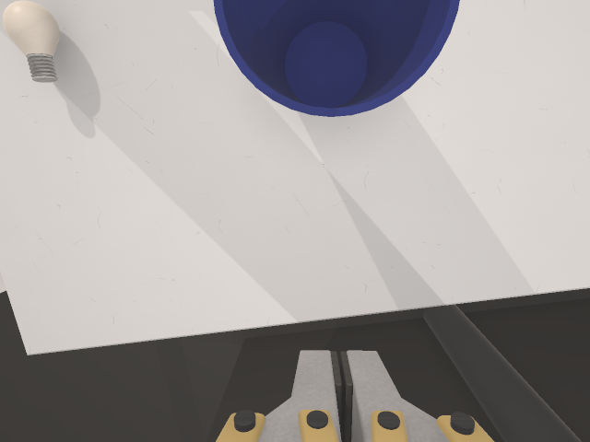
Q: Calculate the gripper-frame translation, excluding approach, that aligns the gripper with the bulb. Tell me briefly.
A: You'd go 17.2cm left and 13.2cm up.
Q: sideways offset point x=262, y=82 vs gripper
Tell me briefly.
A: I'd say 2.5cm left.
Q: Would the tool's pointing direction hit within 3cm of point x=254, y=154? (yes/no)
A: No.
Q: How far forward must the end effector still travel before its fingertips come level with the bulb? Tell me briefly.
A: 13.4cm more.
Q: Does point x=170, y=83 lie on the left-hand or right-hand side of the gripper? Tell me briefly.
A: Left!
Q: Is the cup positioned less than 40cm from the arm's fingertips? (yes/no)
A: Yes.
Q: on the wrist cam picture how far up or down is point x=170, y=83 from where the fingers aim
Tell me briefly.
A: Shift 10.9cm up to line up.
